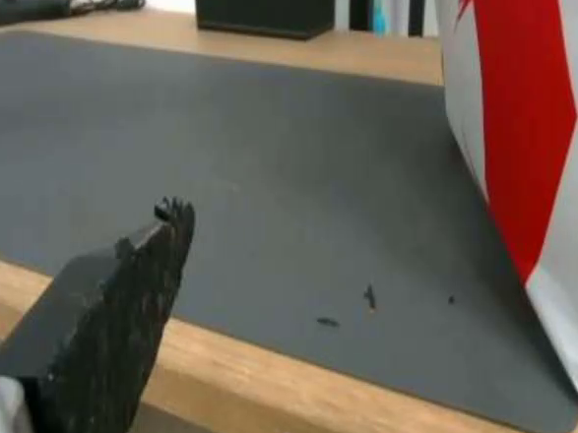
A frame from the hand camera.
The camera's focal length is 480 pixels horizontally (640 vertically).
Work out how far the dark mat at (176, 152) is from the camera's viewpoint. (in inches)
17.0 inches.
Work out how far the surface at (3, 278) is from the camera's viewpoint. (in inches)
12.1 inches.
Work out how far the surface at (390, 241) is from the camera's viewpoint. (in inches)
11.7 inches.
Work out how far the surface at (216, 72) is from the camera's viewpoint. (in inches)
24.3 inches.
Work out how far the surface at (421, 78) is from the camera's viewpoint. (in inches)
23.0 inches.
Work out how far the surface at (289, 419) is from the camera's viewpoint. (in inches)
8.1 inches.
